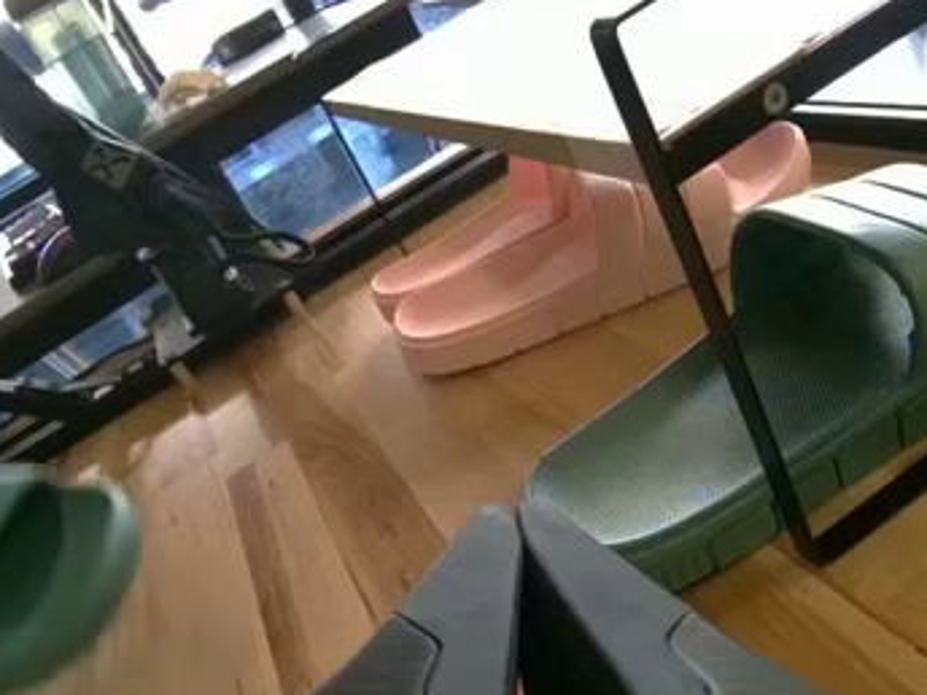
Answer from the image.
Once the image is turned upside down by a half-turn rotation, is the angled slide at [545, 281] on the left or right of the green slide at [922, 278]?
Options: left | right
right
Sliding the green slide at [922, 278] toward the angled slide at [545, 281]? Push it left or right, as the camera sees it?
Options: right | left
left
Towing the angled slide at [545, 281] and the green slide at [922, 278] away from the lens together, is the green slide at [922, 278] the trailing one?
Options: no | yes
yes
